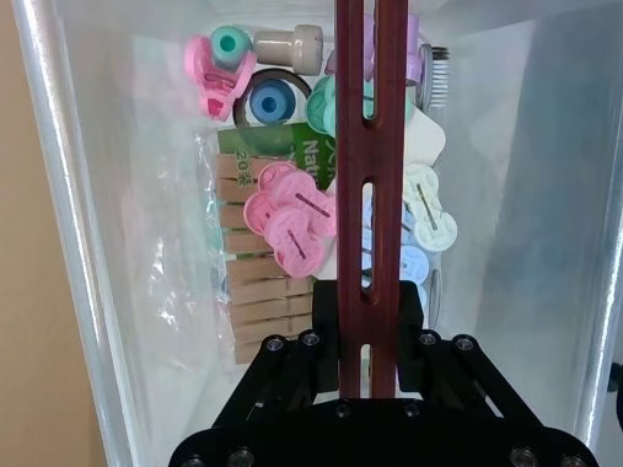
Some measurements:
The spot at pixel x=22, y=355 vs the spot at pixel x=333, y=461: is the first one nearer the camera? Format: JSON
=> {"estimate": false}
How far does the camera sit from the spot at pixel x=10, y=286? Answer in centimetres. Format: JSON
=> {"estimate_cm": 43.1}
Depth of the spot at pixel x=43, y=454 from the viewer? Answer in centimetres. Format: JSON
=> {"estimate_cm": 46.4}
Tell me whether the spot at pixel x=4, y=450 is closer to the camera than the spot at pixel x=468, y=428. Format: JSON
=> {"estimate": false}
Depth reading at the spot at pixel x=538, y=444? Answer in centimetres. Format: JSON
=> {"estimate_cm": 10.8}
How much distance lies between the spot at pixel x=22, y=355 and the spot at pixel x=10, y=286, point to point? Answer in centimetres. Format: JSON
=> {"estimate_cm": 6.6}
